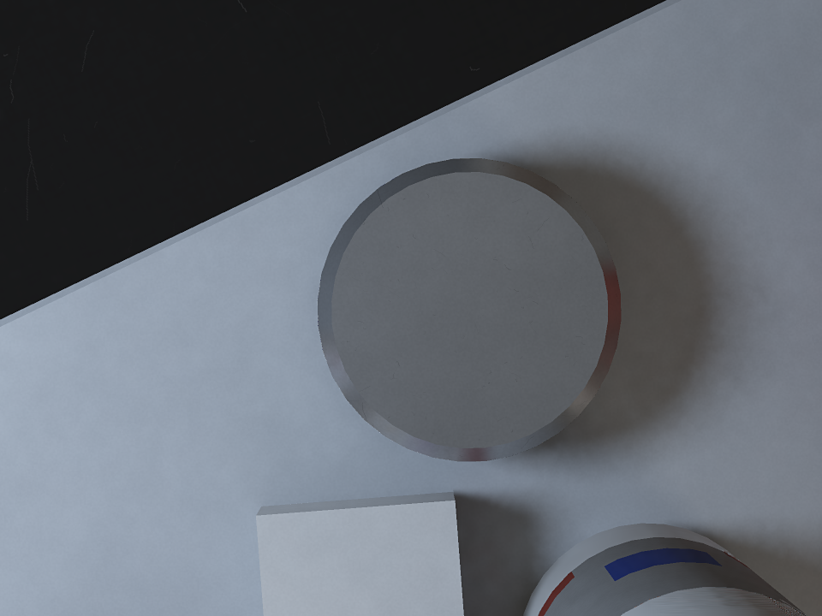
> Could you tell me how far apart the spot at pixel (x=176, y=60) and the can at (x=469, y=310) really are? Give it in centimetres. Reply in plain English.
roughly 98.4 centimeters
> Is the can at (x=469, y=310) less than 160 centimeters away from where the picture was taken? Write 1 for yes and 0 for no.
1
> The spot at pixel (x=397, y=184) is how far from the camera? Give it in centimetres. Reply in plain English.
It's about 68.7 centimeters away.
> Give me the range from the camera to the spot at pixel (x=262, y=400). Give it in centimetres. Reply in plain English.
I'd say 72.0 centimeters.
> Which one's nearer, the spot at pixel (x=541, y=249) or the spot at pixel (x=176, y=60)? Reply in plain English.
The nearer one is the spot at pixel (x=541, y=249).
